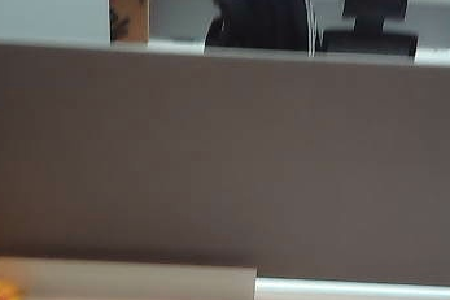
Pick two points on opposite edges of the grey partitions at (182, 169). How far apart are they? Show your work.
True size ≈ 28.8 cm
Endpoints: (178, 261), (187, 56)
Size in pixels = √((187 - 178)² + (261 - 56)²) = 205 px
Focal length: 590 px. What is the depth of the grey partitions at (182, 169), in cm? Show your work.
Distance = focal length × true size / size in pixels = 590 × 28.8 / 205 = 82.9 cm
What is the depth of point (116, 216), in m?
0.83
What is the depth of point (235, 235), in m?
0.84
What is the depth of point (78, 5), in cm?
240.8
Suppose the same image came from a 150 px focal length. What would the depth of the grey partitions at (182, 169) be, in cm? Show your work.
Distance = focal length × true size / size in pixels = 150 × 28.8 / 205 = 21.1 cm
